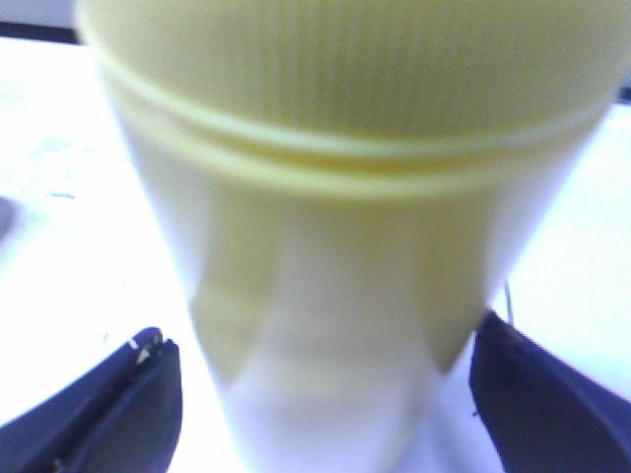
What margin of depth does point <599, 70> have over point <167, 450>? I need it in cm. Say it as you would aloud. three centimetres
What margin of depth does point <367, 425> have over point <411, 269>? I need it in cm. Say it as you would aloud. three centimetres
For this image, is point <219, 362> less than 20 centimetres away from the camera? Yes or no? yes
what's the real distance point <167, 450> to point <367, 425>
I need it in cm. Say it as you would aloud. five centimetres
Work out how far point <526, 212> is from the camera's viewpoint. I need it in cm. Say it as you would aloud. thirteen centimetres
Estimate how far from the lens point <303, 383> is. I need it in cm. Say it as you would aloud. twelve centimetres
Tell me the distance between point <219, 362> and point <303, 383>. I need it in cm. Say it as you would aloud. three centimetres
